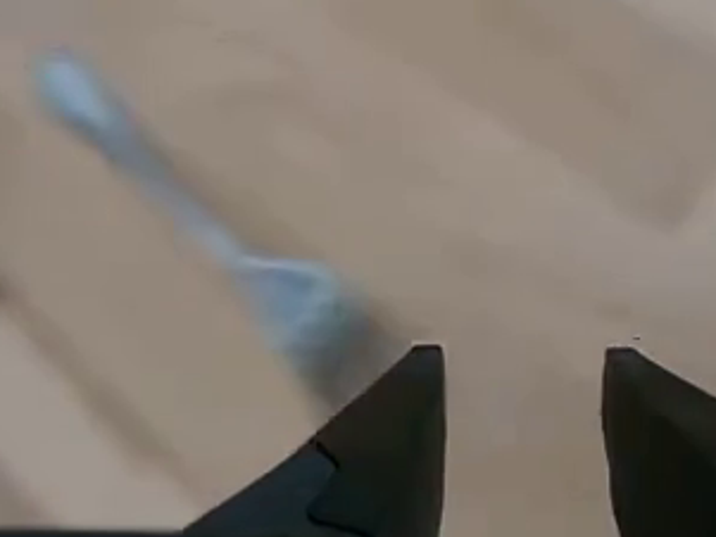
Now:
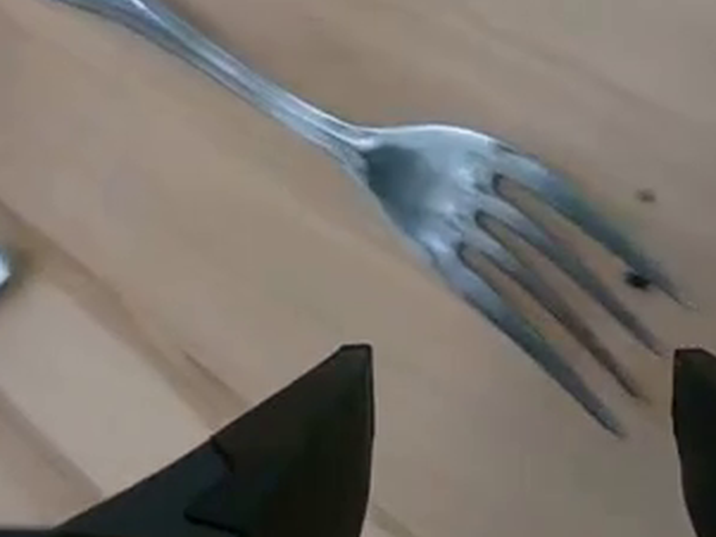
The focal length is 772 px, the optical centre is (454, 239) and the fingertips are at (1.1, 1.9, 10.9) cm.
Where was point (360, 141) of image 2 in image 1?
[255, 262]
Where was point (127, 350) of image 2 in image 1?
[61, 379]
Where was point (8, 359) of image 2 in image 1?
out of view
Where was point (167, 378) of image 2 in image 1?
[93, 409]
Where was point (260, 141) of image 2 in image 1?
[188, 247]
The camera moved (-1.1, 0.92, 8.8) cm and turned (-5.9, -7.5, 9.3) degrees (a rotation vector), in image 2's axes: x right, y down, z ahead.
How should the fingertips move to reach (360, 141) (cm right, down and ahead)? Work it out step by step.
Match in image 1: (255, 262)
Lens distortion: small
With the camera's turn undone = (255, 262) rotated by (5.9, 7.5, -9.3) degrees = (359, 206)
Parallax in y = 206 − 141 = 65 px
Pixels from centre = 206 − 239 = -33 px
Depth = (focal length × move down − pixels from centre × move ahead) ÷ parallax = (772 × 0.92 − (-33) × 8.8) ÷ 65 = (710.24 − (-290.4)) ÷ 65 = 1000.64 ÷ 65 = 15.4 cm
Right of the camera = (x − centre x) × depth ÷ focal length = (360 − 454) × 15.4 ÷ 772 = -1.9 cm
Down from the camera = (y − centre y) × depth ÷ focal length = (141 − 239) × 15.4 ÷ 772 = -2.0 cm
Offset = (right, down, depth) − fingertips = (-1.9, -2.0, 15.4) − (1.1, 1.9, 10.9) = (-3.0, -3.9, 4.5) cm
Between the fingers? no
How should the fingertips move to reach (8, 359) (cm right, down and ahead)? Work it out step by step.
Match in image 1: out of view, so can't triangulate
Depth by eye ≈ 20.8 cm
Right of the camera = (x − centre x) × depth ÷ focal length = (8 − 454) × 20.8 ÷ 772 = -12.0 cm
Down from the camera = (y − centre y) × depth ÷ focal length = (359 − 239) × 20.8 ÷ 772 = 3.2 cm
Offset = (right, down, depth) − fingertips = (-12.0, 3.2, 20.8) − (1.1, 1.9, 10.9) = (-13.1, 1.3, 9.9) cm
Between the fingers? no
